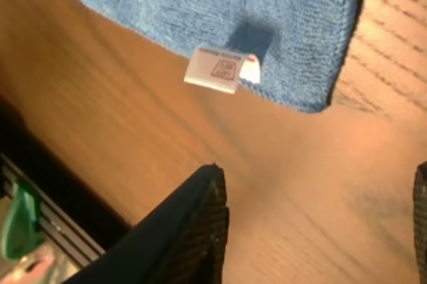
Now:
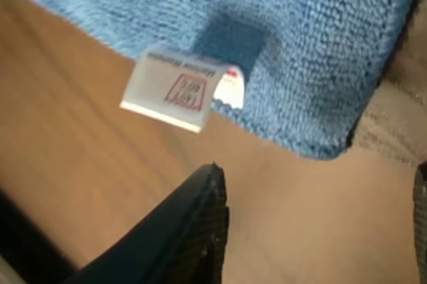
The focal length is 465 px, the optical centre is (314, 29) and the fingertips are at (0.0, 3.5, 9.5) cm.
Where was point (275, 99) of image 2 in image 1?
[279, 75]
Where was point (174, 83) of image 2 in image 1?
[216, 65]
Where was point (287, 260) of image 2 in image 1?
[310, 209]
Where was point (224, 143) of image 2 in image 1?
[249, 111]
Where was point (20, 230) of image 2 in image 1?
[89, 205]
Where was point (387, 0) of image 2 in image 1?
[342, 9]
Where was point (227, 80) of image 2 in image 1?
[248, 64]
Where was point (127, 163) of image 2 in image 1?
[179, 137]
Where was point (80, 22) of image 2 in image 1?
[146, 33]
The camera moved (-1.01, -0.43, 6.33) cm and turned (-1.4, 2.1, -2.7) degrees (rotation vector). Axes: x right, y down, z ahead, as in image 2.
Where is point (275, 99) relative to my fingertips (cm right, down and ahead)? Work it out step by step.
In image 1: (279, 75)
Lens distortion: small
Corrected for the turn = (279, 75) rotated by (1.4, -2.1, 2.7) degrees = (260, 62)
Parallax in y = 62 − 99 = -37 px
Pixels from centre = 62 − 29 = 33 px
Depth = (focal length × move down − pixels from centre × move ahead) / parallax = (465 × (-0.43) − 33 × 6.33) / (-37) = (-199.95 − 208.89) / (-37) = -408.84 / (-37) = 11.0 cm
Right of the camera = (x − centre x) × depth / focal length = (275 − 314) × 11.0 / 465 = -0.9 cm
Down from the camera = (y − centre y) × depth / focal length = (99 − 29) × 11.0 / 465 = 1.7 cm
From the fingertips = (right, down, depth) − fingertips = (-0.9, 1.7, 11.0) − (0.0, 3.5, 9.5) = (-0.9, -1.8, 1.5) cm
Between the fingers? no
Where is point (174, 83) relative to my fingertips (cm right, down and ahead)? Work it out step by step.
In image 1: (216, 65)
Lens distortion: small
Corrected for the turn = (216, 65) rotated by (1.4, -2.1, 2.7) degrees = (197, 49)
Parallax in y = 49 − 83 = -34 px
Pixels from centre = 49 − 29 = 20 px
Depth = (focal length × move down − pixels from centre × move ahead) / parallax = (465 × (-0.43) − 20 × 6.33) / (-34) = (-199.95 − 126.6) / (-34) = -326.55 / (-34) = 9.6 cm
Right of the camera = (x − centre x) × depth / focal length = (174 − 314) × 9.6 / 465 = -2.9 cm
Down from the camera = (y − centre y) × depth / focal length = (83 − 29) × 9.6 / 465 = 1.1 cm
From the fingertips = (right, down, depth) − fingertips = (-2.9, 1.1, 9.6) − (0.0, 3.5, 9.5) = (-2.9, -2.4, 0.1) cm
Between the fingers? no
